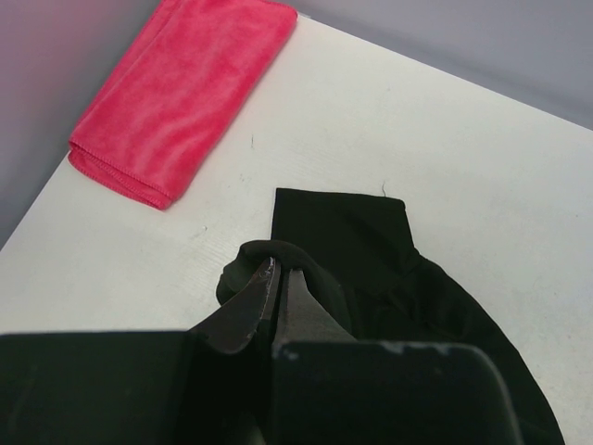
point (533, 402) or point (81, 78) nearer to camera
Point (533, 402)
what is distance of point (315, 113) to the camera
435 millimetres
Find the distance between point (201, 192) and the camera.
411 millimetres
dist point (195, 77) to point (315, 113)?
149 millimetres
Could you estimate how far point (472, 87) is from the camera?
441 millimetres
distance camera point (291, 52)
456 millimetres
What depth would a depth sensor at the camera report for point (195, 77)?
429 millimetres
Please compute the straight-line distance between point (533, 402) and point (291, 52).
465 millimetres
